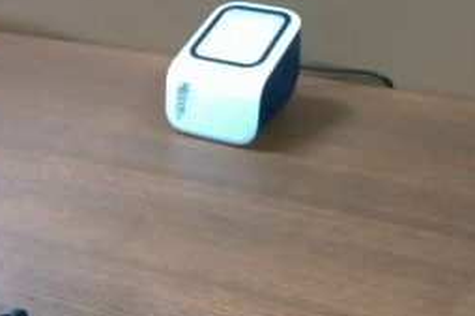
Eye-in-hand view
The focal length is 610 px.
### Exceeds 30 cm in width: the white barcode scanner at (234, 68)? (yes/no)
No

